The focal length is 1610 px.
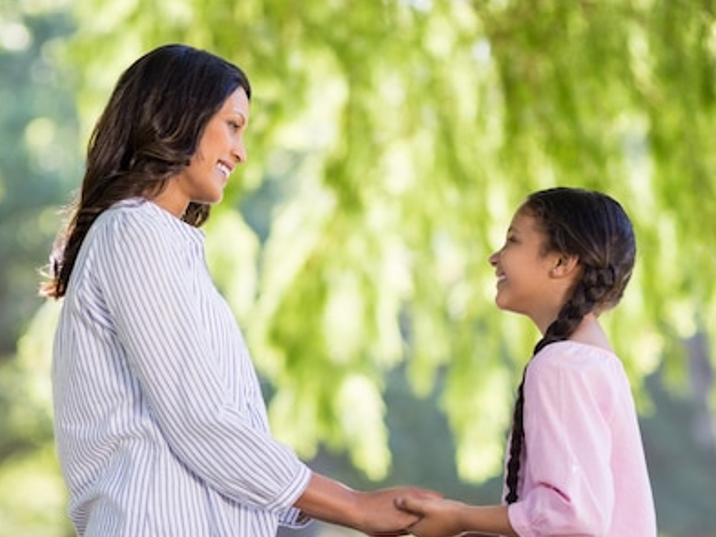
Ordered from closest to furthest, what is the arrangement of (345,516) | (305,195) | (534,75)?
(345,516)
(534,75)
(305,195)

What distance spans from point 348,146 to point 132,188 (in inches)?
170

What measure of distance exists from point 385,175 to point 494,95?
0.61 metres

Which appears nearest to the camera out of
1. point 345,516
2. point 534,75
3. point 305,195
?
point 345,516

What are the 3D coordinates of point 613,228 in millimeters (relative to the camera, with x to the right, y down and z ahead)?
(418, -66, 2638)

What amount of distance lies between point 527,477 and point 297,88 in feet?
14.0

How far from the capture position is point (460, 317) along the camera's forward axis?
7.60 metres

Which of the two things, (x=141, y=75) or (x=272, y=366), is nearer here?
(x=141, y=75)

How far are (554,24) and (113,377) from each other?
4.20m

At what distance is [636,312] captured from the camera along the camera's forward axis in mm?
6692

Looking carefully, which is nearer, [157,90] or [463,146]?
[157,90]

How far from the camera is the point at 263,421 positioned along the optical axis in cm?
232

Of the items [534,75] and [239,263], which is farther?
[239,263]

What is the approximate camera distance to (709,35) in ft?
19.4

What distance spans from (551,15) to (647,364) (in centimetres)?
176

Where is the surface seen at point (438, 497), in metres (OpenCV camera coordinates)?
(0.12, 0.35, 2.46)

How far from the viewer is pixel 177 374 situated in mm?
2180

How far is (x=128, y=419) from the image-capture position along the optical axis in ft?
7.26

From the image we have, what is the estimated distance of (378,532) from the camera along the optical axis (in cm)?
237

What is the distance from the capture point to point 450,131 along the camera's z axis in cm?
683

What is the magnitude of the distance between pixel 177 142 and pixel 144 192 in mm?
91

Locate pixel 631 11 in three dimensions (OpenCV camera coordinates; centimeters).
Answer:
(105, -98, 619)

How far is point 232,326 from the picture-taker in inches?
91.4
